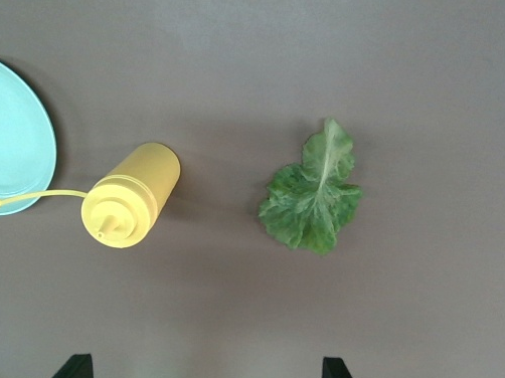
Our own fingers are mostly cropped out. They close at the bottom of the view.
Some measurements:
**How far ahead, along the approach direction, is the yellow squeeze bottle at <121, 208> from the gripper fingers (cm)?**
17.2 cm.

**How far must the end effector move forward until its tips are level with the lettuce leaf (cm)?**
32.4 cm.

**distance left right from fingers to the yellow squeeze bottle at <121, 208> (cm)?**
8.5 cm to the left.

